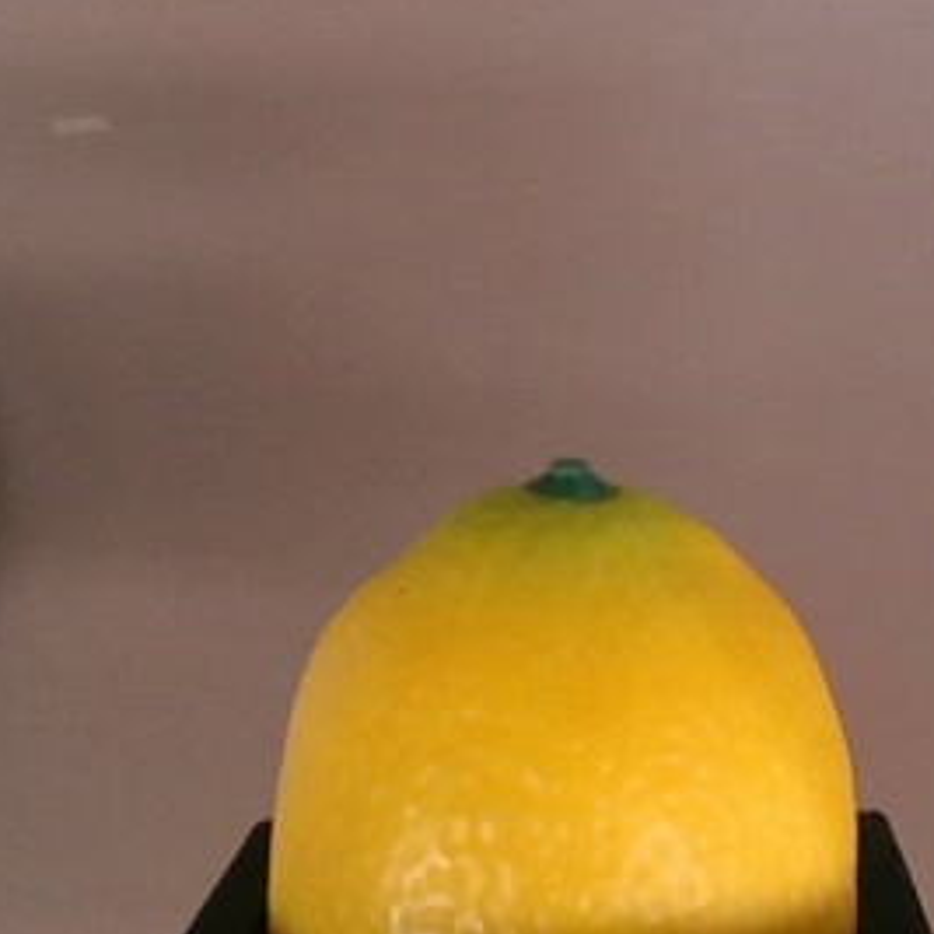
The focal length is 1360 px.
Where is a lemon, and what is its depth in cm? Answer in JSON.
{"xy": [561, 837], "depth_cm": 11.5}
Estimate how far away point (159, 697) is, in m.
0.44
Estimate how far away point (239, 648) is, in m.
0.44
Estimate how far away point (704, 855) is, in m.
0.12
